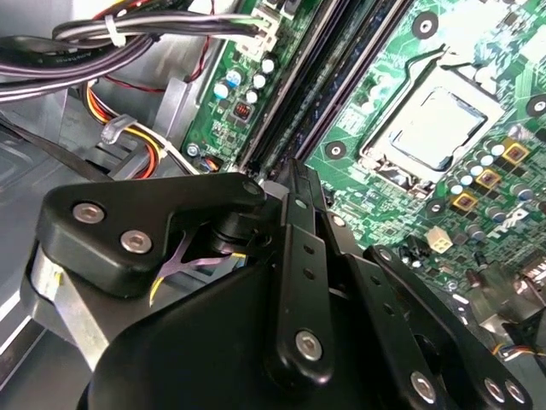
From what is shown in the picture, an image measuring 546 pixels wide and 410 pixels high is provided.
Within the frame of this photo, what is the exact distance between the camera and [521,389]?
0.281 ft

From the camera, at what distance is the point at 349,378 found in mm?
70

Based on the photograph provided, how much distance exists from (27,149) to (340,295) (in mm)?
219

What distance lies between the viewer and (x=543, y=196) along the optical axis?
20.1 cm

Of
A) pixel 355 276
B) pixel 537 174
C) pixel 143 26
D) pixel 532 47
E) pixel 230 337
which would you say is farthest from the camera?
pixel 537 174

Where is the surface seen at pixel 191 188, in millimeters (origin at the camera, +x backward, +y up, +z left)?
(-102, 4, 24)

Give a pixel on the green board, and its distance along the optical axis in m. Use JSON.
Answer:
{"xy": [479, 51], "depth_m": 0.163}

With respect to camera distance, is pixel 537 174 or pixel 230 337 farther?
pixel 537 174

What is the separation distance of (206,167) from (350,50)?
104 millimetres

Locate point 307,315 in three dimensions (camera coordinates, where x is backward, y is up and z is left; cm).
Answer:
(-7.1, -2.4, -0.8)

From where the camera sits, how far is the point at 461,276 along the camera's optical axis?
241 mm

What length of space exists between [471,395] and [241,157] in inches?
5.94

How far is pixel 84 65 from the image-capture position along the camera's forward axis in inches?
5.02

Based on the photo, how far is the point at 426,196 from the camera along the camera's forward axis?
204mm

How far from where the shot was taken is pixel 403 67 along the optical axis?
0.557 feet

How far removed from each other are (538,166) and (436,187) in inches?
2.19

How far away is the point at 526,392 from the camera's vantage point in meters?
0.09

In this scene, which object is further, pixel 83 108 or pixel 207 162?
pixel 207 162
